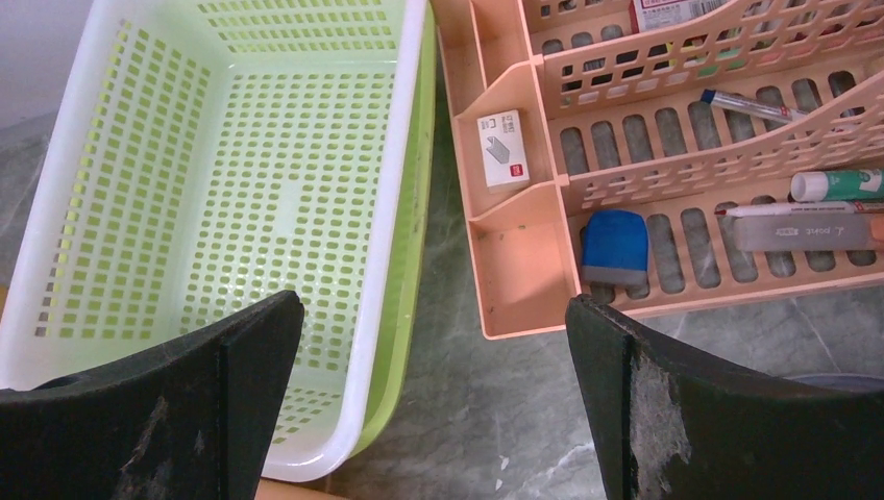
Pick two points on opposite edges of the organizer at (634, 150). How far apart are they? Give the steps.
True span: about 24.8 cm
Edge pixels: (459, 169), (826, 169)
Span in the image = 826 - 459 = 367 px
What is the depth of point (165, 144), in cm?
38.1
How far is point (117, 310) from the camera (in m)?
0.352
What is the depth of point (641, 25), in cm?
34.3
